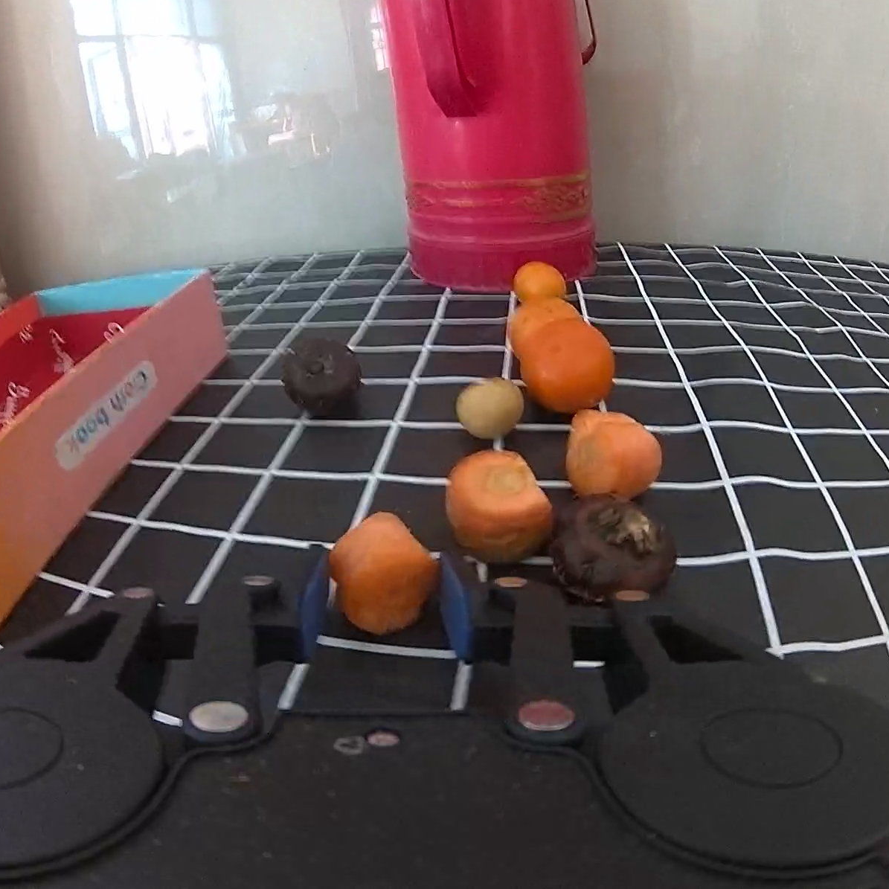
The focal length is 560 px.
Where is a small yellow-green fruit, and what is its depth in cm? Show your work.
Location: (489, 405)
Edges: (466, 431), (514, 383)
Size in the image = √((514 − 466)² + (431 − 383)²) = 68 px
Actual size ≈ 2.7 cm
Distance = focal length × actual size ÷ size in the image = 560 × 2.7 ÷ 68 = 22.2 cm
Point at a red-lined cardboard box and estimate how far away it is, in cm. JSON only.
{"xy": [24, 456], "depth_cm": 17.9}
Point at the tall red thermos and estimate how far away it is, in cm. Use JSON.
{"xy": [492, 100], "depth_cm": 29.8}
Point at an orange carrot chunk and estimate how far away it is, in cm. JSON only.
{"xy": [384, 568], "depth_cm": 12.6}
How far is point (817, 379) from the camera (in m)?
0.23
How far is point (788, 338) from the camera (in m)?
0.27
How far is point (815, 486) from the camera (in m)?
0.17
